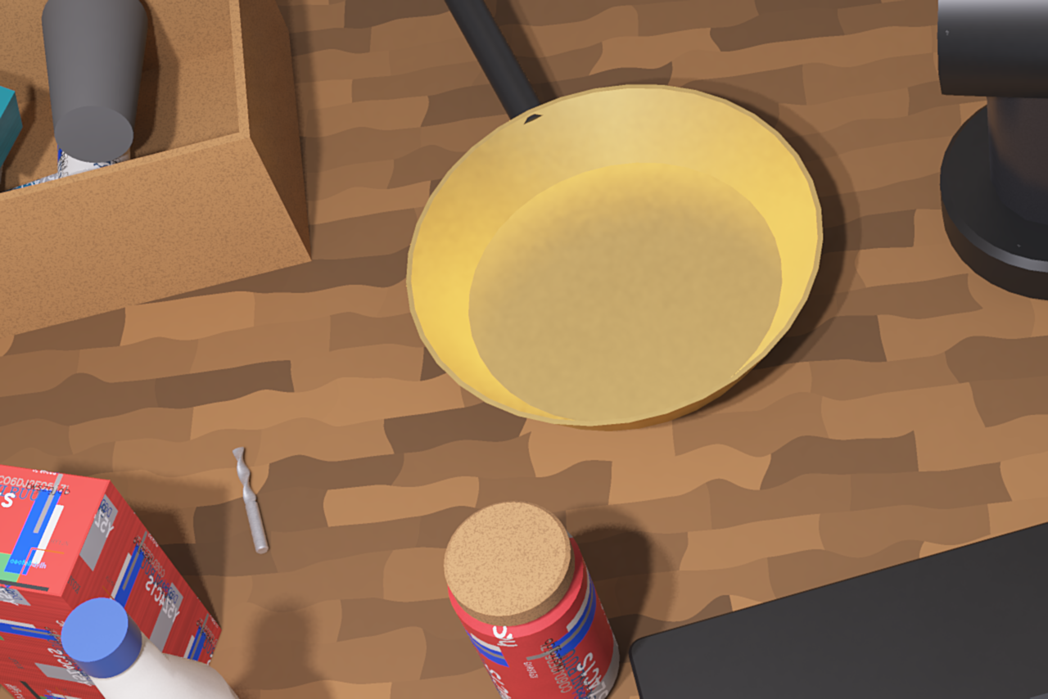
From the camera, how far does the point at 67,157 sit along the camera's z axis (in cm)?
129.5

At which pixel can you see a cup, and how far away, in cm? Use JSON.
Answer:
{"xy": [94, 74], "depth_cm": 125.3}

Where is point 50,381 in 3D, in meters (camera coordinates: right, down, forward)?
(-0.290, 0.020, 1.260)

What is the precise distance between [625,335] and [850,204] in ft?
0.509

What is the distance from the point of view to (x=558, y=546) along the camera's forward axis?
973 millimetres

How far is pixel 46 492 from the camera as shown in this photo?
3.293ft

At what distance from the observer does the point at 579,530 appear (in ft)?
3.680

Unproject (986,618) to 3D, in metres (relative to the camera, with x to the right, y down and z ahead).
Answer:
(0.231, 0.135, 1.030)

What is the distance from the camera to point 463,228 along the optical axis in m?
1.230

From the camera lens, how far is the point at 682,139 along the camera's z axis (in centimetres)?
123.5

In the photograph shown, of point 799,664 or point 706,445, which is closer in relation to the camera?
point 799,664

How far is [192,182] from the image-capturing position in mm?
1196

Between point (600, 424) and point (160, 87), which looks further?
point (160, 87)

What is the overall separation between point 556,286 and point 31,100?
1.376 feet

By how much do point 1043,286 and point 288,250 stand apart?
1.473 ft

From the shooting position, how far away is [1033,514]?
1.069 meters

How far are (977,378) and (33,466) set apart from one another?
552 mm

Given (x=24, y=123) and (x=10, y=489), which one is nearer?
(x=10, y=489)
